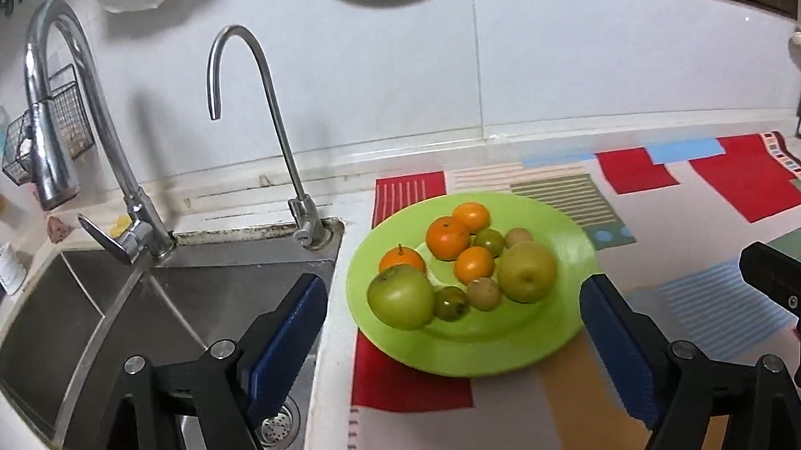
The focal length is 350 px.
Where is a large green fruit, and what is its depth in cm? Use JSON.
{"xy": [401, 295], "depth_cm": 23.6}
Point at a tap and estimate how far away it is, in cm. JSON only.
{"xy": [312, 233], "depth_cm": 36.4}
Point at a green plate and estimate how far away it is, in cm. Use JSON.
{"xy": [513, 337], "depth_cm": 23.9}
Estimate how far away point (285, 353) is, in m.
0.07
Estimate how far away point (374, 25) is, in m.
0.37
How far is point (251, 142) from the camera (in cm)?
42.6
